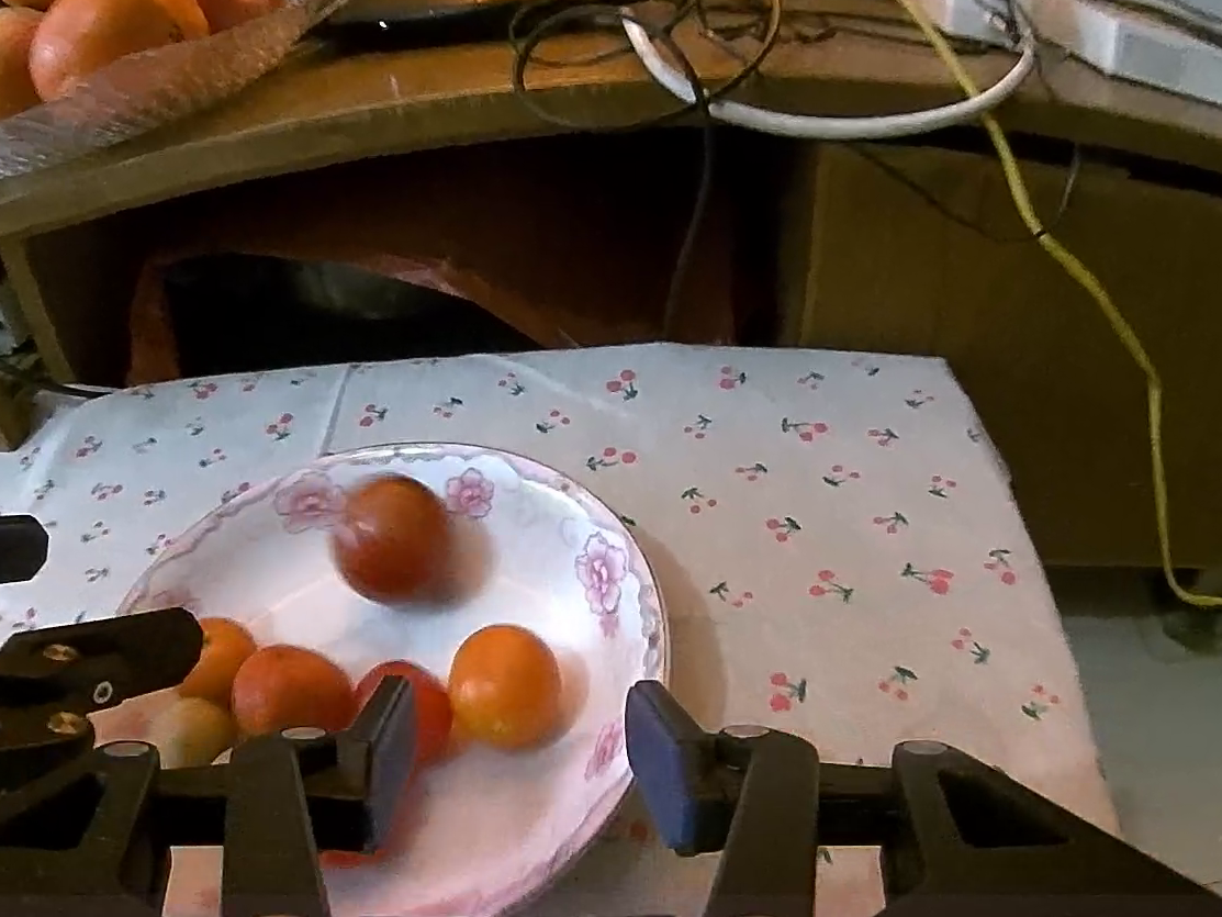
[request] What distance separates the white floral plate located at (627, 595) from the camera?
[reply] 23.5 centimeters
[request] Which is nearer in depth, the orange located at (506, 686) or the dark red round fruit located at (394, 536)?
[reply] The orange
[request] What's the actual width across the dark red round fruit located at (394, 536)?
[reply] 4.0 centimeters
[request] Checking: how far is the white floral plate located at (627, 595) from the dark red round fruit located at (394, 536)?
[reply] 7.5 centimeters
